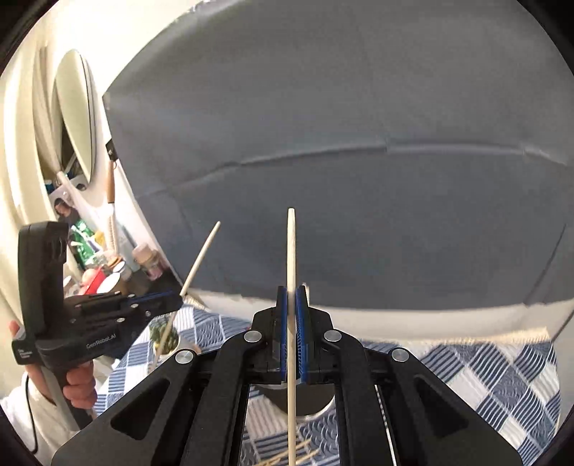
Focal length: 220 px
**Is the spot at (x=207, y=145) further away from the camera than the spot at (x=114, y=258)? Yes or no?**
No.

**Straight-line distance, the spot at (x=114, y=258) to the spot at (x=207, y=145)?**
Approximately 64.4 cm.

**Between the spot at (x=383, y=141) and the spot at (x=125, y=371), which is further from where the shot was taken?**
The spot at (x=125, y=371).

